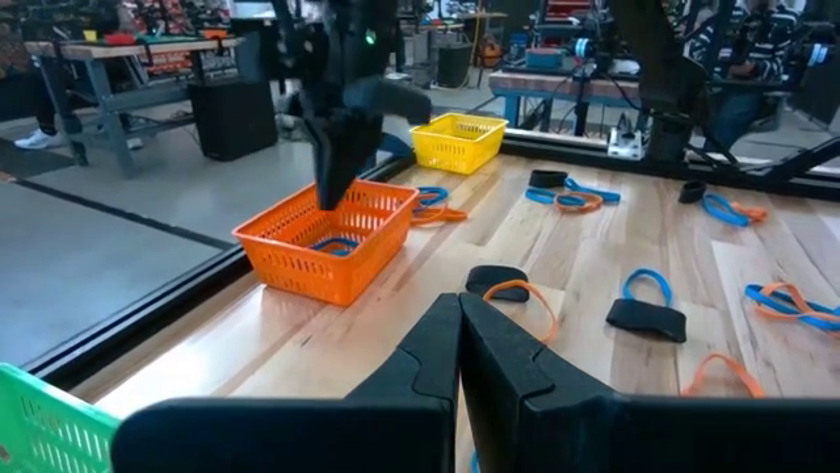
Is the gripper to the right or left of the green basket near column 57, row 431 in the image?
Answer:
Right.
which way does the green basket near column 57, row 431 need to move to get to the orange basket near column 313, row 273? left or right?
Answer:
Right.
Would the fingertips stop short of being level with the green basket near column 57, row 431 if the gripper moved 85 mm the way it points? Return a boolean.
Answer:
False
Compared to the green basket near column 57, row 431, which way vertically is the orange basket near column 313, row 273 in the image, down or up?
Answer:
Up.
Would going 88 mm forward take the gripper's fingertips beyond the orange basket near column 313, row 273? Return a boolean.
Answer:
False
